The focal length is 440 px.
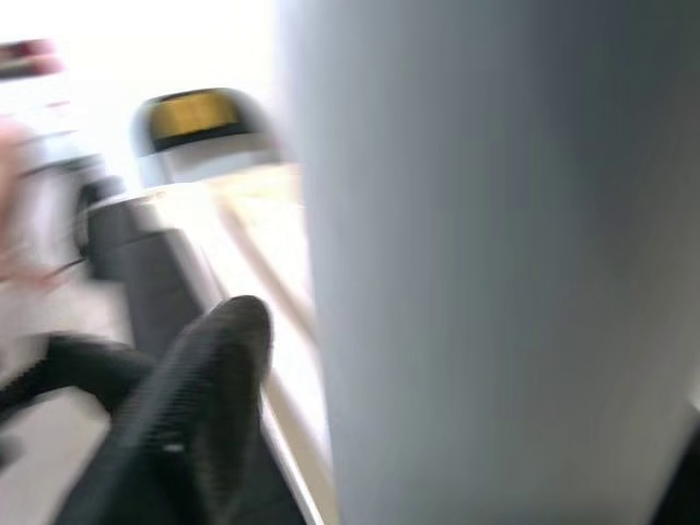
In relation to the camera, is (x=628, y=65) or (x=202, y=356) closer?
(x=628, y=65)

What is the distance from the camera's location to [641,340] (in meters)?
0.04

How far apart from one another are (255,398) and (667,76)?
70 mm

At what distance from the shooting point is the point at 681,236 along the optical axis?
0.04 meters

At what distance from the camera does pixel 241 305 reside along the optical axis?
0.09 meters

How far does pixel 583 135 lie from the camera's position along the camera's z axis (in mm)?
35

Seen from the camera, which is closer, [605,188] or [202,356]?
[605,188]

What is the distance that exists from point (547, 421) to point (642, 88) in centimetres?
3.1

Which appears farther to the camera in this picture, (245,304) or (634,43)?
(245,304)

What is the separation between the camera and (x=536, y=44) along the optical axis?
1.31 inches

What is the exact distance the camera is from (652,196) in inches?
1.45

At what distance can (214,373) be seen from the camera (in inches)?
2.71

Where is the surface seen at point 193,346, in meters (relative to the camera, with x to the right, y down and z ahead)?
(-0.025, 0.014, 0.073)

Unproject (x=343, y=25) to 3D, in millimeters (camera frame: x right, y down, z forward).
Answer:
(-1, -33, 62)

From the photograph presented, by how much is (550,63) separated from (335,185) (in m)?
0.02

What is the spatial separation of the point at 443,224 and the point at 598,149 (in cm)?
1.4

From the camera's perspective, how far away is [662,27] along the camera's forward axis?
0.03m

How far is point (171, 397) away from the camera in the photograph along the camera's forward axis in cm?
6.3

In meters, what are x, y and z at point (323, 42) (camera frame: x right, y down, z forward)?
(-0.004, -0.035, 0.071)
